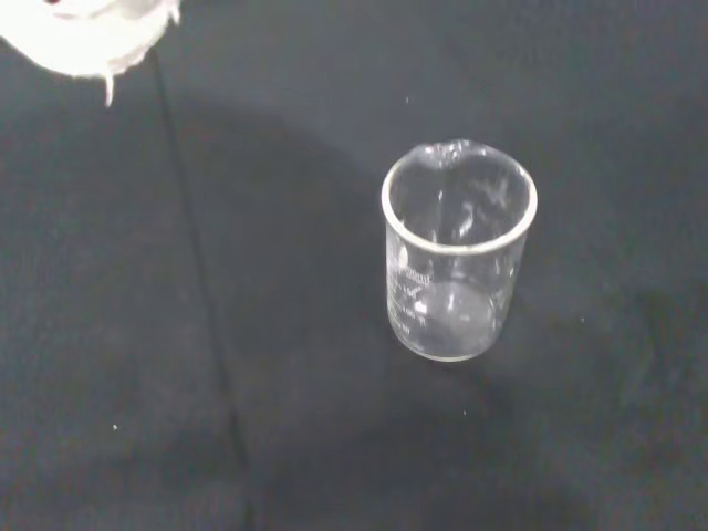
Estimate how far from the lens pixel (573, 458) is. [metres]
0.337 m, roughly.
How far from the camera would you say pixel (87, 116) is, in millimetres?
481 mm.
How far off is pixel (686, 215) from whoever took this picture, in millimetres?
Roughly 425 mm.
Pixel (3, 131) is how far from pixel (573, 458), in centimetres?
~42.2 cm
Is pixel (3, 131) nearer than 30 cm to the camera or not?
no
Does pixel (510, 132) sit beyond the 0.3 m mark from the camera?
yes
